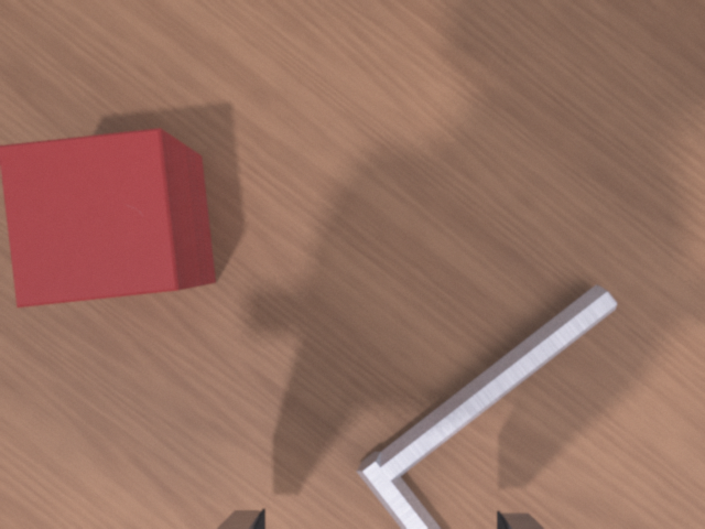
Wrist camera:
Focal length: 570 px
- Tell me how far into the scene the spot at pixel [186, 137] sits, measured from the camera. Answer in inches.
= 6.6
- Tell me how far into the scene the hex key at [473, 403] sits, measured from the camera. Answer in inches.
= 6.3
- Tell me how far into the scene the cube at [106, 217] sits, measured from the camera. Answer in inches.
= 5.1
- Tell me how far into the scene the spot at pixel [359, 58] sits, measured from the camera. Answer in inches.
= 6.6
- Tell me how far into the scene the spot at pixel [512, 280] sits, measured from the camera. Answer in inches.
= 6.6
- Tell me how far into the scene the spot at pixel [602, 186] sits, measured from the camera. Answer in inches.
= 6.6
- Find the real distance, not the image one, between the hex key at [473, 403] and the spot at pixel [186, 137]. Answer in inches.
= 4.5
